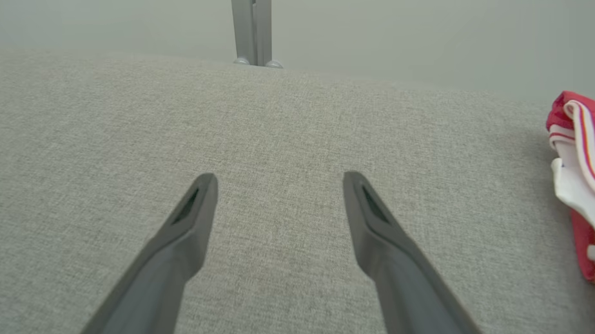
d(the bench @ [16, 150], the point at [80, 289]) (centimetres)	14
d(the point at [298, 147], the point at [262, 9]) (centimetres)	45
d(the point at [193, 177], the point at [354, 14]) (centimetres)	48
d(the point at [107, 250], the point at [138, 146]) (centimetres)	8
